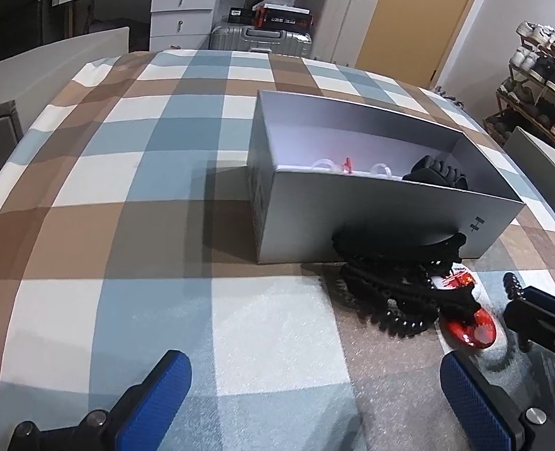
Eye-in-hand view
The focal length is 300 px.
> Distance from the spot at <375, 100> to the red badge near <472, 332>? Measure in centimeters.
roughly 36.3 centimeters
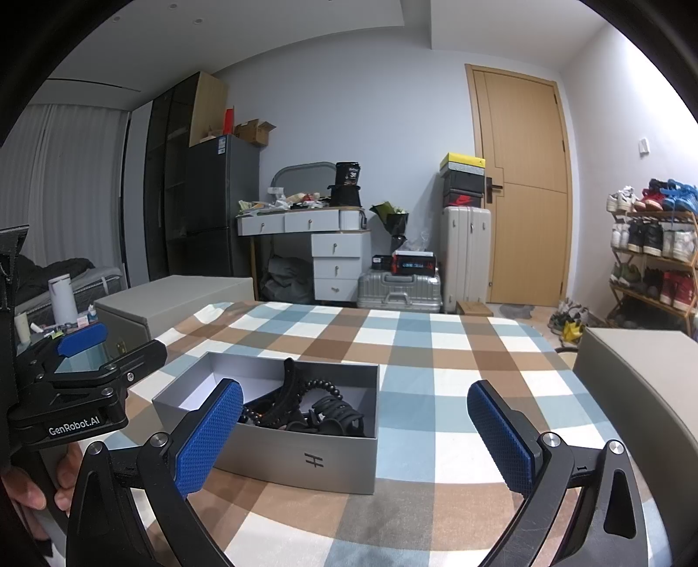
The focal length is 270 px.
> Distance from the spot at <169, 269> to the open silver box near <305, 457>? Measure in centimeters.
roughly 270.3 centimeters
